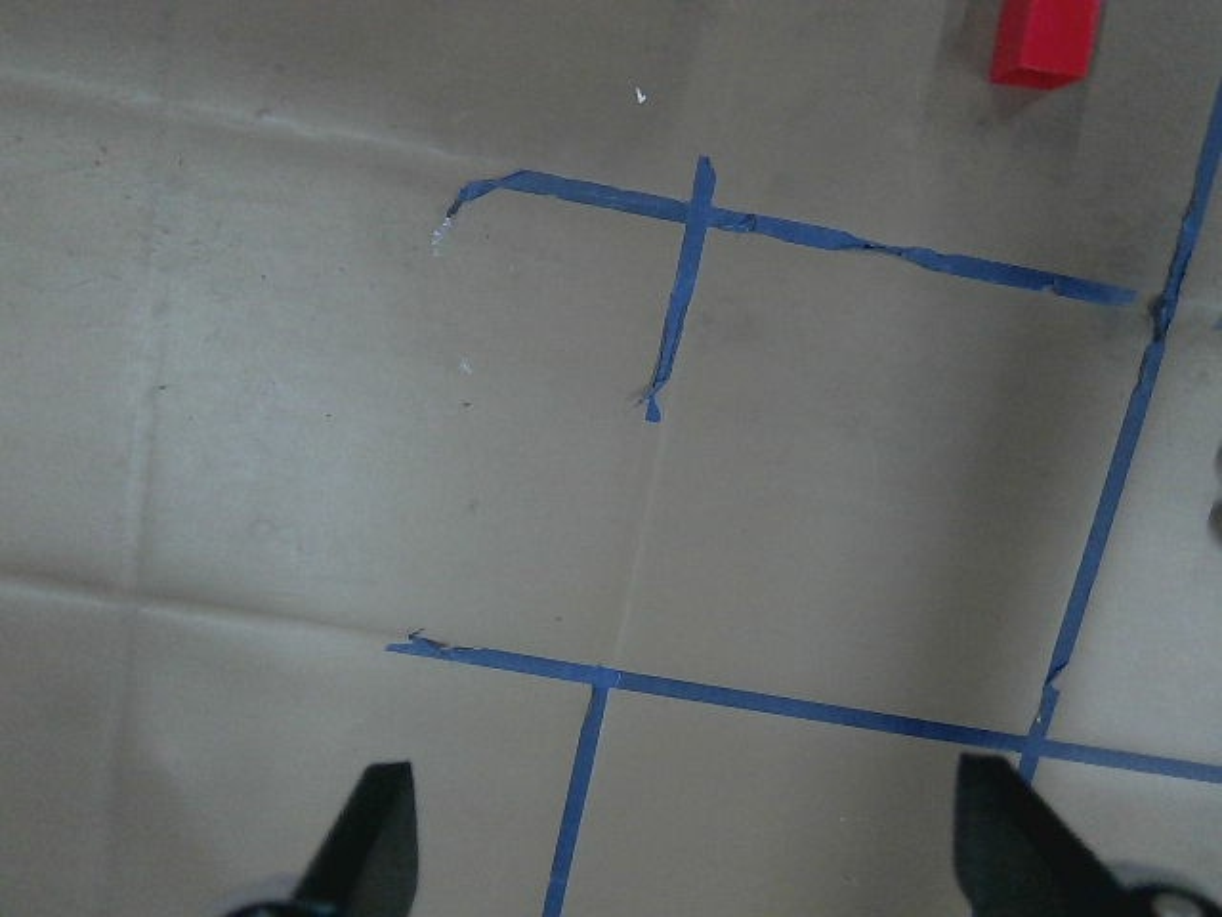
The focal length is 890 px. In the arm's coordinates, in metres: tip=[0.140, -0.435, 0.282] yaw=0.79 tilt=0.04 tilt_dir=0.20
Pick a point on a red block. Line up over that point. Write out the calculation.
Red block: at (1045, 37)
Going straight down, the gripper lands at: (621, 497)
Offset right in the image: about 0.186 m
Offset up in the image: about 0.204 m
Image right, in the arm's axes = (cos(yaw), sin(yaw)) = (cos(0.79), sin(0.79)) = (0.704, 0.710)
Image up, in the arm's axes = (-sin(yaw), cos(yaw)) = (-0.710, 0.704)
Move = offset right * image right + offset up * image up = 0.186 * (0.704, 0.710) + 0.204 * (-0.710, 0.704) = (-0.014, 0.276) m
Goal = tip + move = (0.140, -0.435) + (-0.014, 0.276) = (0.126, -0.159) m
Distance to move = sqrt((-0.014)^2 + 0.276^2) = 0.276 m
Lined up before the move (within 0.02 m)? 0.276 >= 0.02, so no
